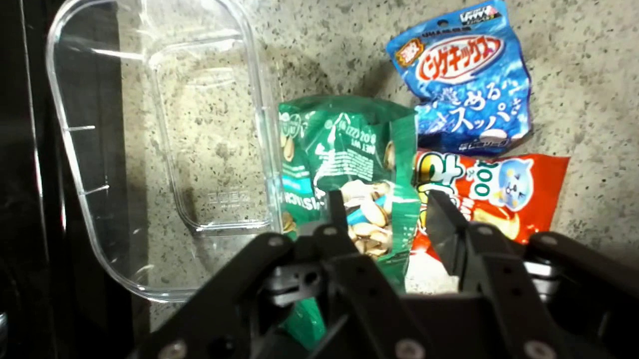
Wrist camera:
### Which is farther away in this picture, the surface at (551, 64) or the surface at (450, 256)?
the surface at (551, 64)

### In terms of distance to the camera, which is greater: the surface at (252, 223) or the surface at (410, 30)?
the surface at (252, 223)

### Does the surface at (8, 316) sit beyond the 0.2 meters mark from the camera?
yep

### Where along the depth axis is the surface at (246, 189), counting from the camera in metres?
0.307 meters

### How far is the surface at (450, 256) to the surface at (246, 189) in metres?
0.202 meters

